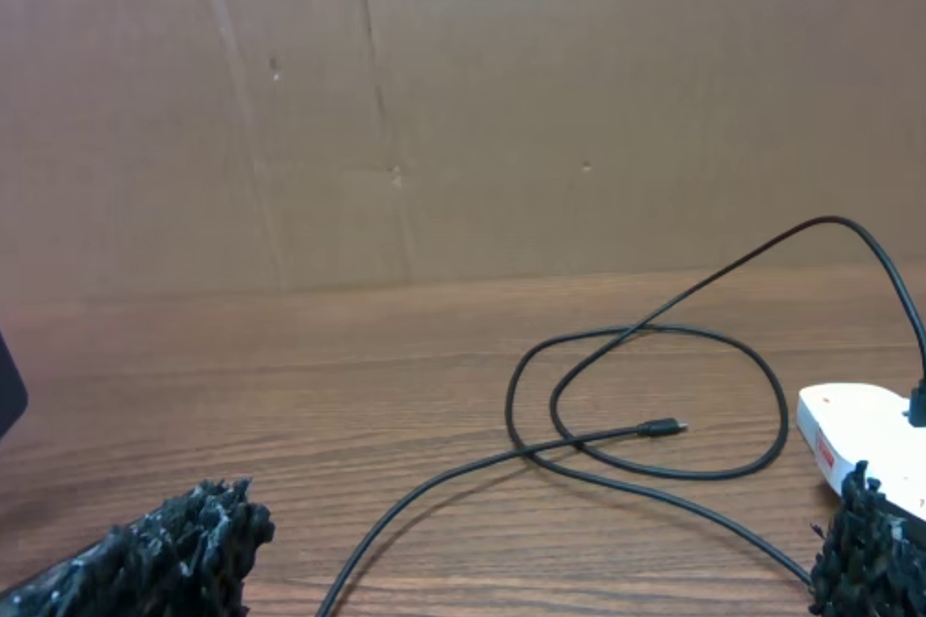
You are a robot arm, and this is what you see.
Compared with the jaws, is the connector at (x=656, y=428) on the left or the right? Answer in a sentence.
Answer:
With respect to the fingers, the connector at (x=656, y=428) is located on the right.
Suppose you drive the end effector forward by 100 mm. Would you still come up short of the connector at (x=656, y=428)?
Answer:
Yep.
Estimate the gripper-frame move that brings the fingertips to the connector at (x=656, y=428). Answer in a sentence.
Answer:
In the end effector's own frame, reaching the connector at (x=656, y=428) takes a move of 72 mm right, 168 mm down and 248 mm forward.
